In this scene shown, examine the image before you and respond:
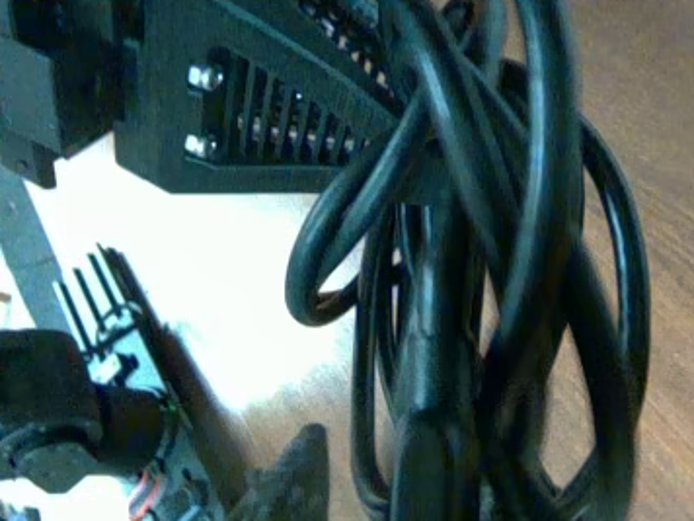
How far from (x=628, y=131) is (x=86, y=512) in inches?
19.45

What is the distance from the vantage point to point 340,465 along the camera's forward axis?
1.453 ft

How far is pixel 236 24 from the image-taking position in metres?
0.134

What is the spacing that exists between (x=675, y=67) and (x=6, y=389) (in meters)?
0.466

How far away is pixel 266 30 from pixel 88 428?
346mm

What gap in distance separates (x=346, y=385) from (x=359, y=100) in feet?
1.111

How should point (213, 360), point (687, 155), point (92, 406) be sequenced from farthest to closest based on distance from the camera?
point (213, 360) > point (92, 406) > point (687, 155)

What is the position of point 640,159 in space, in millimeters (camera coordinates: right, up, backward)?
(195, 67, -401)

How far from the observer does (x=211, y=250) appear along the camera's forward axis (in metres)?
0.562

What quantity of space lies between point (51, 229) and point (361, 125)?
618mm

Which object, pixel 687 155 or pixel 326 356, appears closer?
pixel 687 155

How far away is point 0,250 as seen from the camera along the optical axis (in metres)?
2.136

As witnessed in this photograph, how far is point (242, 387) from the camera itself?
0.504 metres

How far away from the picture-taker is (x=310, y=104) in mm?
149

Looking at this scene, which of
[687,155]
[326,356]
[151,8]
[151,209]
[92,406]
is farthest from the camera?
[151,209]

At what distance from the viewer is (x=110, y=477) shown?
0.464 m

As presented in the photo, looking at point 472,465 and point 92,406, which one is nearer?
point 472,465

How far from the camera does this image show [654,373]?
361 mm

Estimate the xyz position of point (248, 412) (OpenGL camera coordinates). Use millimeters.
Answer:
(-73, -114, -494)

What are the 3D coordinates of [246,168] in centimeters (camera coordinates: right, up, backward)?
(-2.5, 2.4, -16.4)

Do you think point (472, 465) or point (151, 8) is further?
point (151, 8)

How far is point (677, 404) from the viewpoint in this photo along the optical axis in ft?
1.148

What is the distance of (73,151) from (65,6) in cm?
3.6
